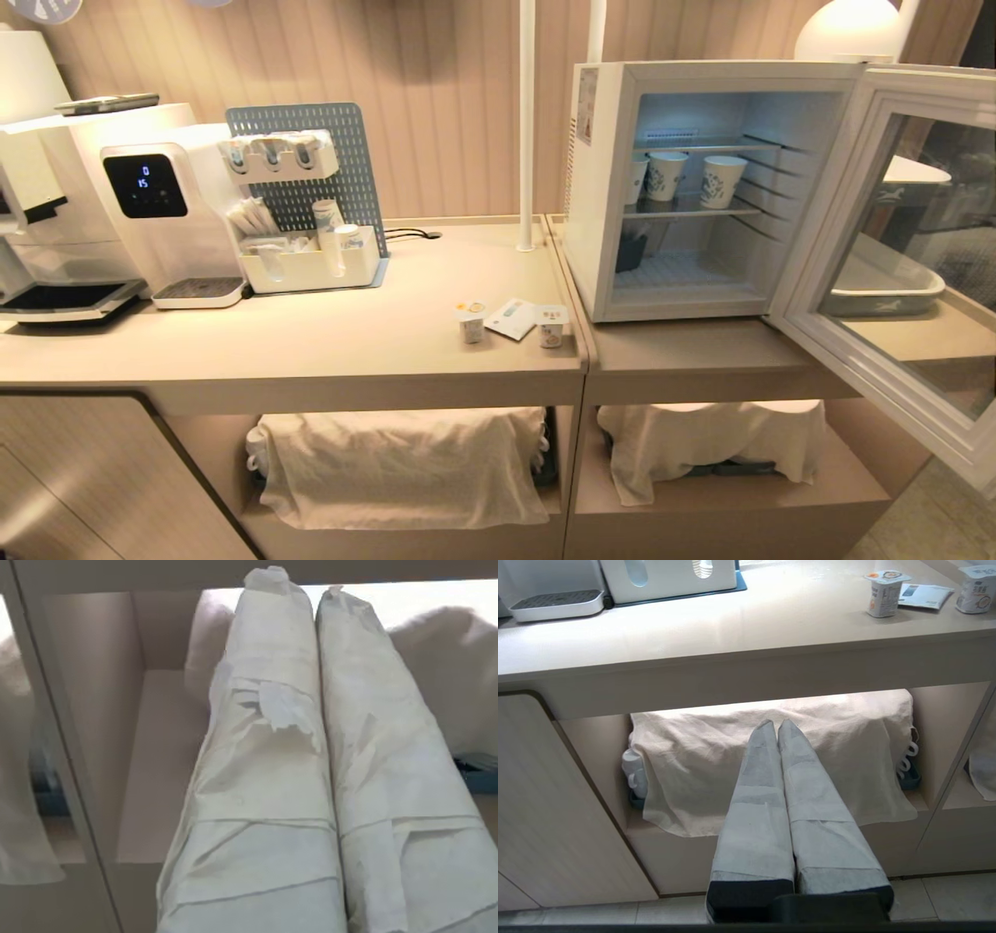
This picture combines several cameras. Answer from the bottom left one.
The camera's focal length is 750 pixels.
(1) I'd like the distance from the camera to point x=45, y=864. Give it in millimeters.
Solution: 900 mm
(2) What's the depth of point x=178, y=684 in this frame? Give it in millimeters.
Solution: 1067 mm
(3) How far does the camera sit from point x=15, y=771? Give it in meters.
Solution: 0.89 m
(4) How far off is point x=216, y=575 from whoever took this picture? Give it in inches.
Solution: 23 in
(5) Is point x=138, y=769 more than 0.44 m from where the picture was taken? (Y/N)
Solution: Y
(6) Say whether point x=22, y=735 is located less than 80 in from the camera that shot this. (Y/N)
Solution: Y
